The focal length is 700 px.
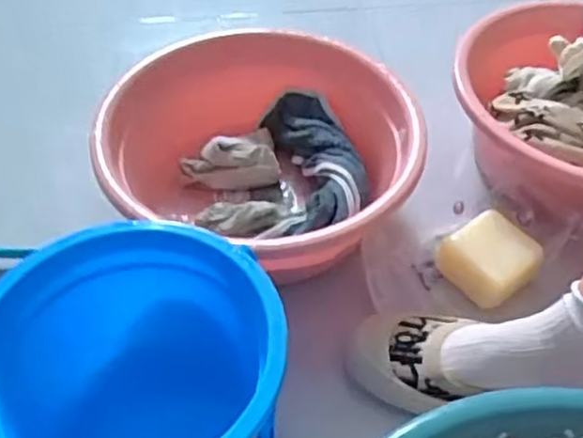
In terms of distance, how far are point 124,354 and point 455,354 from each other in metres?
0.269

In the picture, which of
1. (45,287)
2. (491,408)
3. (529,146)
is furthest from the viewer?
(529,146)

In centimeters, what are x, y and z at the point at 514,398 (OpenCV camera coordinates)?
(14.3, 11.4, 44.2)

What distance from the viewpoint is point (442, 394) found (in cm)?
55.2

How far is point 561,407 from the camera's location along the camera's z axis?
1.439 feet

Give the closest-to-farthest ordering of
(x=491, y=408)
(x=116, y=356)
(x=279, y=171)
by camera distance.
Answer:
(x=491, y=408), (x=116, y=356), (x=279, y=171)

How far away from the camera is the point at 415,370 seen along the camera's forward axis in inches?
22.10

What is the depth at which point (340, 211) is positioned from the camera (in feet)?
2.164

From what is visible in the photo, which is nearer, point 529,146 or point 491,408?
point 491,408

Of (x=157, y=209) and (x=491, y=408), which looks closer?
(x=491, y=408)

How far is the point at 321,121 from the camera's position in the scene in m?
0.744

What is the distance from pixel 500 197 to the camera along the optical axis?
0.708m

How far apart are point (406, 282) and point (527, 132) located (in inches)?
7.57

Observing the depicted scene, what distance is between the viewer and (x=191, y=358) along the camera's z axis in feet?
1.966

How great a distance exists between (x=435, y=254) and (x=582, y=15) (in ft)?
1.223

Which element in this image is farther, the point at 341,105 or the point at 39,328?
the point at 341,105

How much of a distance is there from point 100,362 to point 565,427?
35.8 cm

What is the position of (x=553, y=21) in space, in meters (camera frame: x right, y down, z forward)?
(0.313, -0.237, 0.826)

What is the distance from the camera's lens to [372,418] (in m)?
0.593

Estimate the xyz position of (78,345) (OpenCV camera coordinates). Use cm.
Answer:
(-17.0, 10.1, 56.5)

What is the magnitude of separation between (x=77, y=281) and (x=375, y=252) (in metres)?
0.276

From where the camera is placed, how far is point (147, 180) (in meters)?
0.753

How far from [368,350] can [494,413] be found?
0.538 feet
